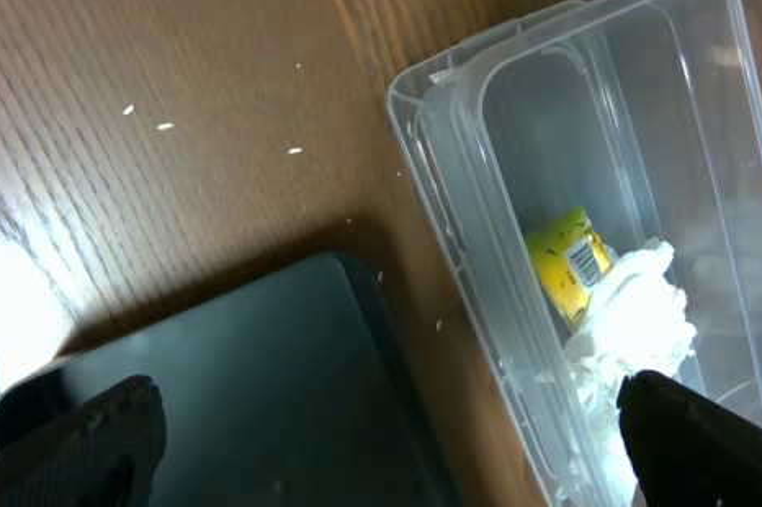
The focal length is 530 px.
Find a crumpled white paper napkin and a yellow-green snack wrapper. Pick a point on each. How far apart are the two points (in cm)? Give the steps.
Crumpled white paper napkin: pixel (630, 329), depth ≈ 31.2 cm
Yellow-green snack wrapper: pixel (568, 260), depth ≈ 31.0 cm
Difference across the image ≈ 5.6 cm
Depth difference = 31.2 - 31.0 = 0.2 cm
Total distance = √(difference across the image² + depth difference²) = √(5.6² + 0.2²) = 5.6 cm
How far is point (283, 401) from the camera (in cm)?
30.8
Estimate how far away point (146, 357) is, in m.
0.282
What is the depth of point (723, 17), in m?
0.273
